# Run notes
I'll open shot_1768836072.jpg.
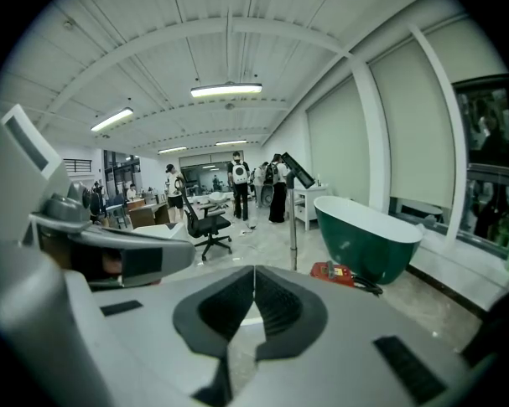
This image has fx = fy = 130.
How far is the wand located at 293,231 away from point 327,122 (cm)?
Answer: 250 cm
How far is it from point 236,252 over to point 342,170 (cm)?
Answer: 220 cm
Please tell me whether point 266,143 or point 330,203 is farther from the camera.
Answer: point 266,143
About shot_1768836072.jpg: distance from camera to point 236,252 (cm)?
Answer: 174 cm
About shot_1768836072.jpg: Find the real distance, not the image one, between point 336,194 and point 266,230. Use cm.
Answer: 150 cm
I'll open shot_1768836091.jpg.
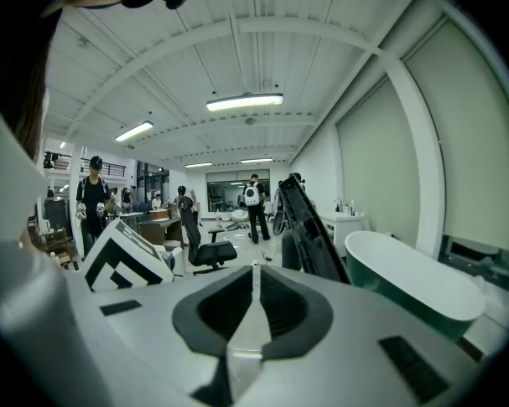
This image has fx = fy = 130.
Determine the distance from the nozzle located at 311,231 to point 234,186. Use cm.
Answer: 466 cm
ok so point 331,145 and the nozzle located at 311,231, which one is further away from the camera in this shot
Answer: point 331,145
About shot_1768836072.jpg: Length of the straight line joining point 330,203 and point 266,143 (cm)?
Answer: 422 cm
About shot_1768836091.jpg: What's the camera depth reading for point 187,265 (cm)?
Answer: 181 cm
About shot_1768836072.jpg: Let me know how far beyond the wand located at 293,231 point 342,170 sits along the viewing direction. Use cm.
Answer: 127 cm
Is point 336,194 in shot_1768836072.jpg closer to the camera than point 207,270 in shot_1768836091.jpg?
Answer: no
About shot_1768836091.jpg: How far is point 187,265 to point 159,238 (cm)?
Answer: 66 cm
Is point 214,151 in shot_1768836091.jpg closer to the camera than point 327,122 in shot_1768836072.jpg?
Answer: no
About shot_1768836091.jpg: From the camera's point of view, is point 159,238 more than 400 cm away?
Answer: no
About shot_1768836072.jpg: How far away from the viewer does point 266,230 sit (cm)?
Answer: 238 cm
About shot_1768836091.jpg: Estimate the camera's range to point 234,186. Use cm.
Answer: 472 cm
